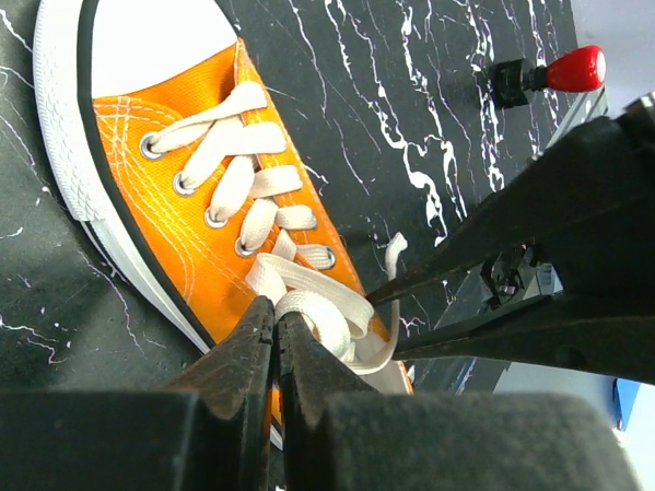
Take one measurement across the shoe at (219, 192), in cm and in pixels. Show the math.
Actual size ≈ 8.3 cm
Endpoints: (104, 253), (295, 152)
Size in the image = sqrt((295 - 104)^2 + (253 - 152)^2) = 216 px
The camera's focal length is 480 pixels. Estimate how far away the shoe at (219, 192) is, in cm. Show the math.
Depth = focal length * actual size / size in the image = 480 * 8.3 / 216 = 18.4 cm
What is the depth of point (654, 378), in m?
0.12
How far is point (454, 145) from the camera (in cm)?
37.0
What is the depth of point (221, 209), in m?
0.17
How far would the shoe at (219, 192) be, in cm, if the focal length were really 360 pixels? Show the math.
Depth = focal length * actual size / size in the image = 360 * 8.3 / 216 = 13.8 cm
